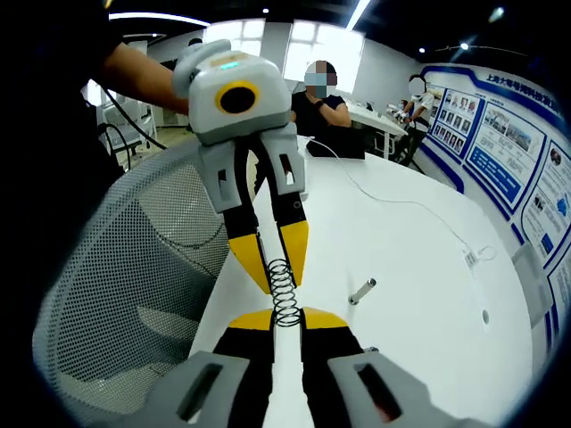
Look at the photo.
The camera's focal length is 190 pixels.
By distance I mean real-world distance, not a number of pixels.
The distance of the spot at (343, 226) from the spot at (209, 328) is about 291 mm.
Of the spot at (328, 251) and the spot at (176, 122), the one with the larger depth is the spot at (176, 122).
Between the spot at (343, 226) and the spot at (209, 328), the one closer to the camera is the spot at (209, 328).
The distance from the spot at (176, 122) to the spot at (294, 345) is 4020 mm.
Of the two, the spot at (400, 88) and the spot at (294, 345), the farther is the spot at (400, 88).
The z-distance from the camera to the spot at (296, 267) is 134 mm.
